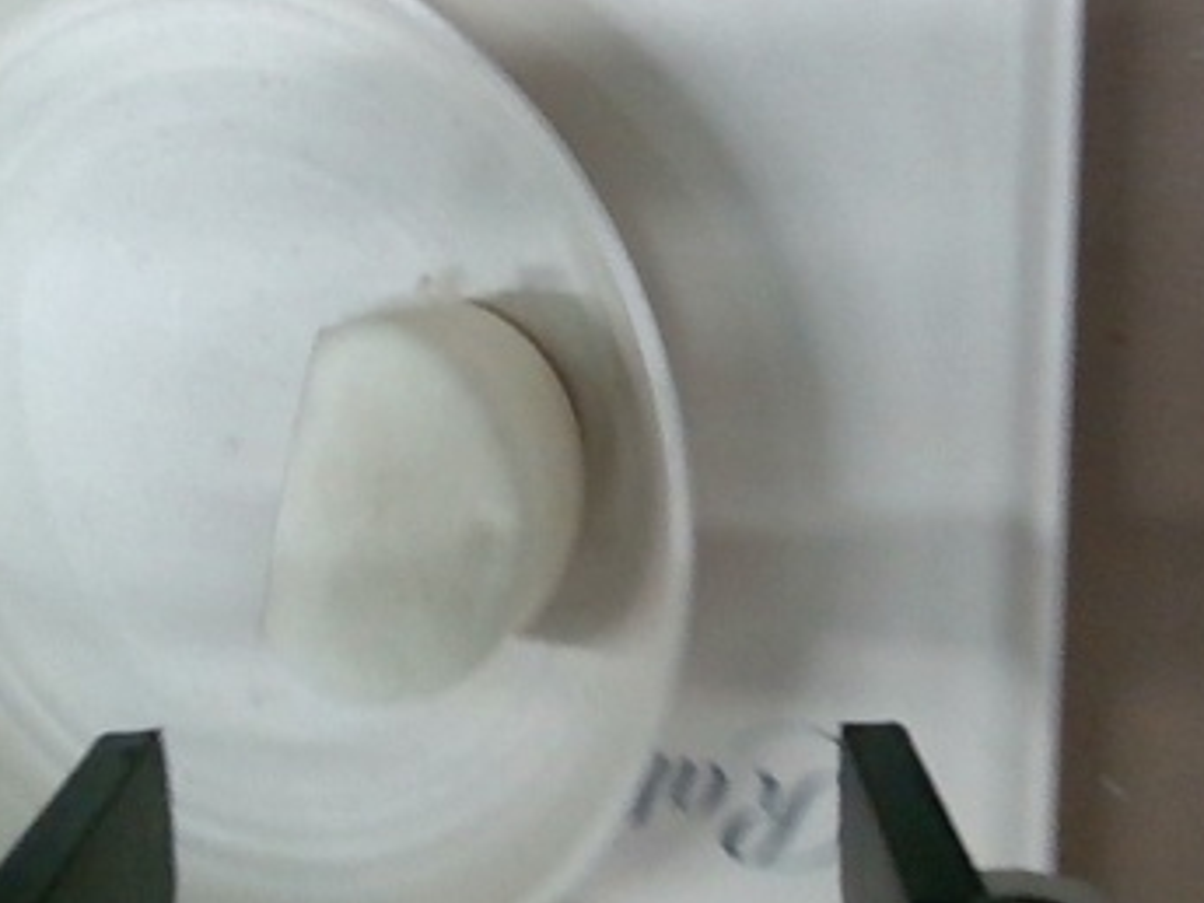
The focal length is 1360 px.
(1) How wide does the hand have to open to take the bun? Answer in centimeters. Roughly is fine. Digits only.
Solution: 5
